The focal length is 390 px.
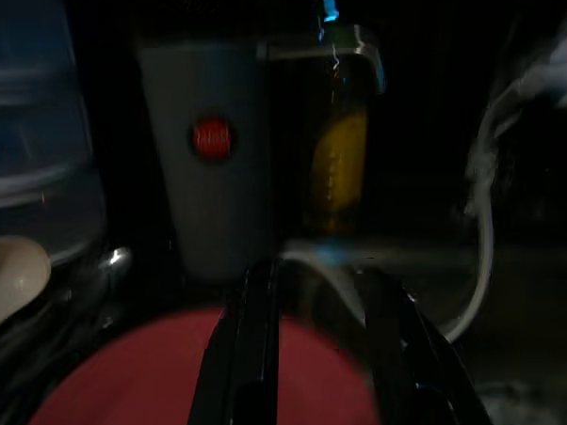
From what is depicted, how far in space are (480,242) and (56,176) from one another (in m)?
0.53

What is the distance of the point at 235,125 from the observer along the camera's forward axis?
0.35 meters

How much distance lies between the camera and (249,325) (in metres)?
0.07

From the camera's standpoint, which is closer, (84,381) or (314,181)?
(84,381)

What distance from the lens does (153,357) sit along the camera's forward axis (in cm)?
30.9

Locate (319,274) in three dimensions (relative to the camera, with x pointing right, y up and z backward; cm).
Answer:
(4.5, -7.7, -48.1)

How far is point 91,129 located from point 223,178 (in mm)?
200

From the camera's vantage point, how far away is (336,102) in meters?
0.49

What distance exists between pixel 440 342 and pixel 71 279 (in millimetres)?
424

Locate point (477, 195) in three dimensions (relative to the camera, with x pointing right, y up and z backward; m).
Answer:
(0.261, 0.024, -0.515)

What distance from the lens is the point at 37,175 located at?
0.40m

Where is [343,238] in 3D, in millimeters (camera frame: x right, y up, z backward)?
(83, -36, -531)

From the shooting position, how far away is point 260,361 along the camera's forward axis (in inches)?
2.63

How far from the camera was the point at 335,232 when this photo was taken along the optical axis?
0.54 metres

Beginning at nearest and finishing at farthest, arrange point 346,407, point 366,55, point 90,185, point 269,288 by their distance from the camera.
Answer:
point 269,288, point 346,407, point 366,55, point 90,185

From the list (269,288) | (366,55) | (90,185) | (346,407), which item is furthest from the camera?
(90,185)

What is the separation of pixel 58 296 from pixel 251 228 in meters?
0.20

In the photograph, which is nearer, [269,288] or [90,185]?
[269,288]

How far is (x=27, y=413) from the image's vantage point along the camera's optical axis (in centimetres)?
26.9

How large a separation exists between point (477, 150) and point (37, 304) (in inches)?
21.67

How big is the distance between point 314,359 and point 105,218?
32.9 cm

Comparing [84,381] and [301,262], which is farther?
[301,262]

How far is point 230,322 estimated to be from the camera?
7.6 cm
